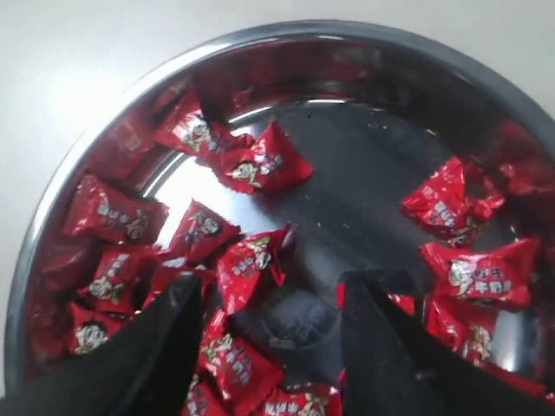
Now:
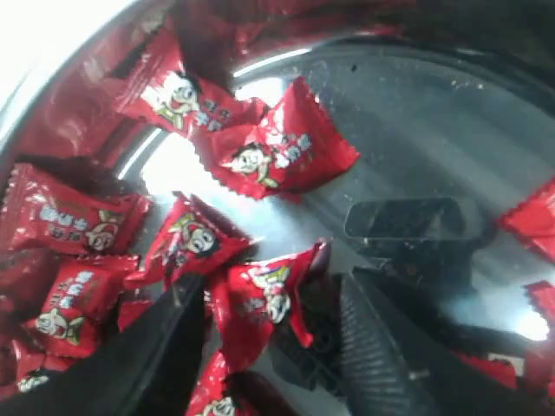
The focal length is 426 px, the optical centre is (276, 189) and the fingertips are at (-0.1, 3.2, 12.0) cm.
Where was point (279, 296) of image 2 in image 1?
[264, 253]
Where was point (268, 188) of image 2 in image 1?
[256, 188]
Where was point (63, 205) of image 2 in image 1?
[113, 204]
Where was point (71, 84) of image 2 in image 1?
[127, 123]
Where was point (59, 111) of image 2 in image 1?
[117, 139]
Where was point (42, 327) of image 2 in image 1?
[94, 289]
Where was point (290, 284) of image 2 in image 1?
[270, 246]
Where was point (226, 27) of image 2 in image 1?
[226, 91]
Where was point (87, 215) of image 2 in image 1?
[128, 212]
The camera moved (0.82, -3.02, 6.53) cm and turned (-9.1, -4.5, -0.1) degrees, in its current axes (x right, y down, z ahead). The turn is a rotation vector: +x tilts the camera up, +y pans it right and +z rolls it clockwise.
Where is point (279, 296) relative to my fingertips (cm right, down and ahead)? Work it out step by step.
Same point in image 1: (264, 253)
Lens distortion: small
Without the rotation = (264, 253) rotated by (9.1, 4.5, 0.1) degrees = (297, 185)
Parallax in y = 185 - 296 = -111 px
Pixels from centre = 185 - 189 = -4 px
Depth = (focal length · move down - pixels from centre · move ahead) / parallax = (426 · (-3.02) - (-4) · 6.53) / (-111) = (-1286.52 - (-26.12)) / (-111) = -1260.4 / (-111) = 11.4 cm
Right of the camera = (x - centre x) · depth / focal length = (279 - 276) · 11.4 / 426 = 0.1 cm
Down from the camera = (y - centre y) · depth / focal length = (296 - 189) · 11.4 / 426 = 2.9 cm
Offset = (right, down, depth) - fingertips = (0.1, 2.9, 11.4) - (-0.1, 3.2, 12.0) = (0.2, -0.3, -0.6) cm
Would the fingertips close on that exact spot? yes
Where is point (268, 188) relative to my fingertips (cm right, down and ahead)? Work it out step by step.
Same point in image 1: (256, 188)
Lens distortion: small
Without the rotation = (256, 188) rotated by (9.1, 4.5, 0.1) degrees = (290, 120)
Parallax in y = 120 - 188 = -68 px
Pixels from centre = 120 - 189 = -69 px
Depth = (focal length · move down - pixels from centre · move ahead) / parallax = (426 · (-3.02) - (-69) · 6.53) / (-68) = (-1286.52 - (-450.57)) / (-68) = -835.95 / (-68) = 12.3 cm
Right of the camera = (x - centre x) · depth / focal length = (268 - 276) · 12.3 / 426 = -0.2 cm
Down from the camera = (y - centre y) · depth / focal length = (188 - 189) · 12.3 / 426 = 0.0 cm
Offset = (right, down, depth) - fingertips = (-0.2, 0.0, 12.3) - (-0.1, 3.2, 12.0) = (-0.1, -3.2, 0.3) cm
Would the fingertips close on that exact spot? no
